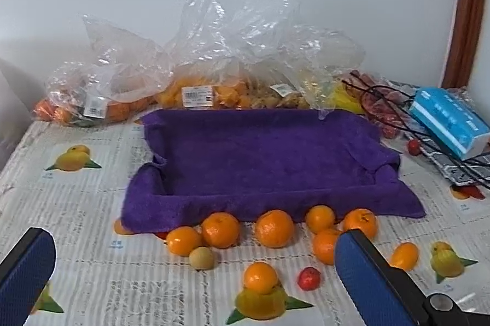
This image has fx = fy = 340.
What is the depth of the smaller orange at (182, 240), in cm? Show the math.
Actual size ~ 3.5 cm
Edges: (170, 251), (195, 230)
Size in pixels = sqrt((195 - 170)**2 + (251 - 230)**2) = 33 px
Distance = focal length * actual size / size in pixels = 340 * 3.5 / 33 = 36.1 cm
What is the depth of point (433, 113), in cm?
50.6
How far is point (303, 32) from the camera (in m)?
0.446
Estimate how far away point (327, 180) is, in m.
0.444
